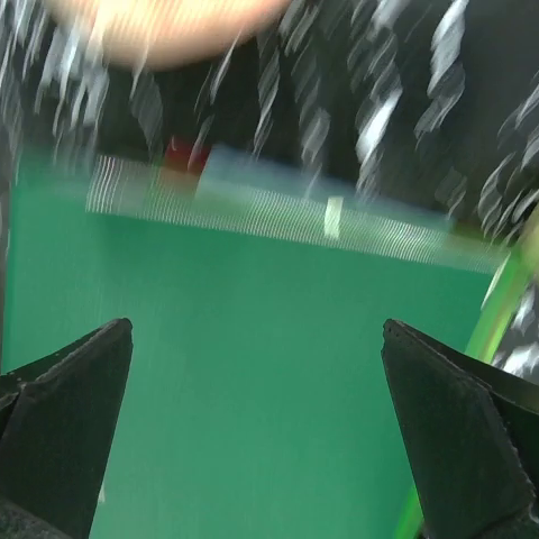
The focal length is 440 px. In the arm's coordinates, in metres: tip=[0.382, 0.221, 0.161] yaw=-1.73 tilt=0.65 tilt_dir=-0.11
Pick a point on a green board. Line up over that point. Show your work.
Green board: pixel (258, 431)
Going straight down, the gripper lands at: (263, 268)
Error right in the image ≈ -0.003 m
Error up in the image ≈ -0.111 m
Image right, in the arm's axes = (cos(yaw), sin(yaw)) = (cos(-1.73), sin(-1.73)) = (-0.159, -0.987)
Image up, in the arm's axes = (-sin(yaw), cos(yaw)) = (0.987, -0.159)
Move = error right * image right + error up * image up = -0.003 * (-0.159, -0.987) + (-0.111) * (0.987, -0.159) = (-0.109, 0.021) m
Target = tip + move = (0.382, 0.221) + (-0.109, 0.021) = (0.273, 0.242) m
Distance to move = sqrt((-0.109)^2 + 0.021^2) = 0.111 m
Already lined up (within 0.02 m)? 0.111 >= 0.02, so no
